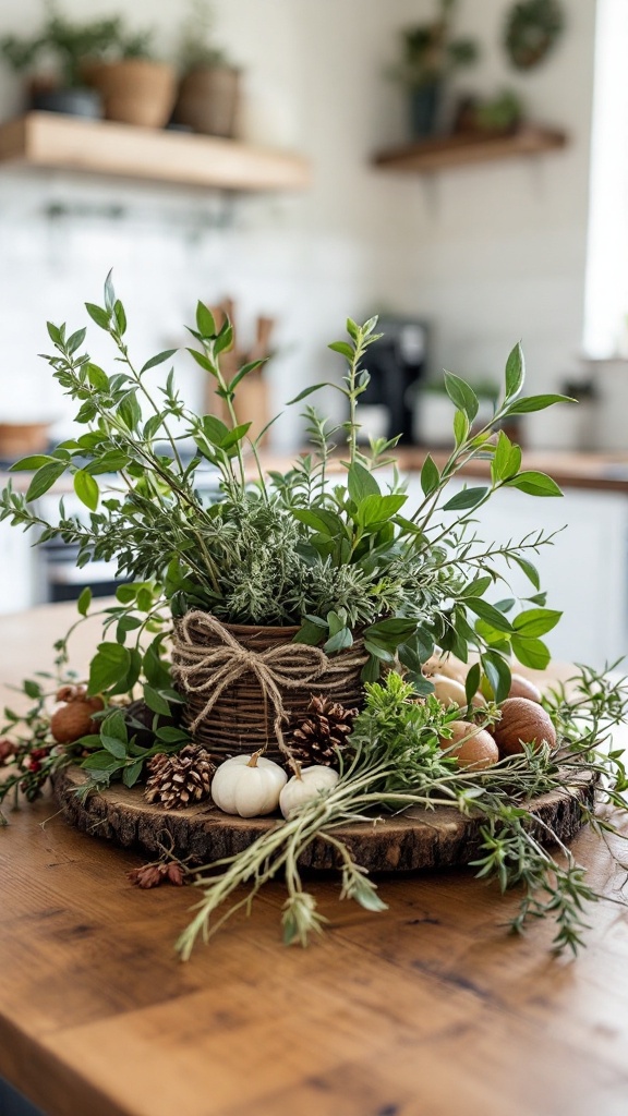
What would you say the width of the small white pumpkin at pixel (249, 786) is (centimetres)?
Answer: My estimate is 6 cm.
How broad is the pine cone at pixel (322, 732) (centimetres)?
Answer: I'd say 5 cm.
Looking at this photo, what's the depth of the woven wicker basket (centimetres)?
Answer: Around 140 cm.
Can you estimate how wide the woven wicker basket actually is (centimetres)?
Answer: About 14 cm, judging by the image.
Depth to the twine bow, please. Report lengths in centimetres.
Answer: Looks like 138 cm.
